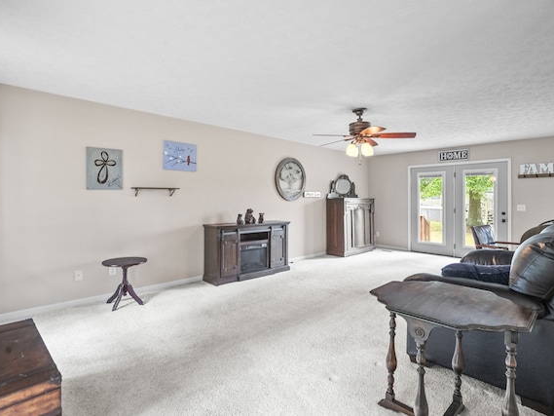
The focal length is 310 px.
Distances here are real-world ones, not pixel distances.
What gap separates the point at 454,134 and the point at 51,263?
6348 mm

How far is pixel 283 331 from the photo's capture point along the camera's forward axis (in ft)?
9.59

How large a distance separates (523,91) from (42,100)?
5236 millimetres

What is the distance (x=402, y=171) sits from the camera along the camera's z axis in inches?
294

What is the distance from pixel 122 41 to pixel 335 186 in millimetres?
5552

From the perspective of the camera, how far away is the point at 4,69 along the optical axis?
9.07ft

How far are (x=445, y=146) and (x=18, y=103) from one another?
720 cm

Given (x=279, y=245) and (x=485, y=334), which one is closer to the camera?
(x=485, y=334)

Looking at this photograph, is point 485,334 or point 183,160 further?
point 183,160

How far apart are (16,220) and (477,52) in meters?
4.64

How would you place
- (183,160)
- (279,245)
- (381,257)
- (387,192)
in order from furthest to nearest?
(387,192), (381,257), (279,245), (183,160)

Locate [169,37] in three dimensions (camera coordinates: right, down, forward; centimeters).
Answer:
(-80, -127, 225)

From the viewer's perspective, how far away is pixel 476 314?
1457 mm

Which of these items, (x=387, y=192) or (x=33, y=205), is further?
(x=387, y=192)

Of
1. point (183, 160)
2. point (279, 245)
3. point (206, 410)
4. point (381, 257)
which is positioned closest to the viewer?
point (206, 410)

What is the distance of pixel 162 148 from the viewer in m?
4.28

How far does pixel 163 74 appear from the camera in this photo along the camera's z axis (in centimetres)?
291

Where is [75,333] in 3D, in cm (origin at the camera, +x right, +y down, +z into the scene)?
(-189, 118, 281)

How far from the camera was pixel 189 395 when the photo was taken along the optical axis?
197 centimetres

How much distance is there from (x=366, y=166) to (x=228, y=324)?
247 inches

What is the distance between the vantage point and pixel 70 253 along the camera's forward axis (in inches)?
138

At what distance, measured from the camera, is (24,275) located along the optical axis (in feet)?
10.6

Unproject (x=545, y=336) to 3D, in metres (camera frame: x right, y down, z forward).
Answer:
(1.53, 0.73, 1.80)
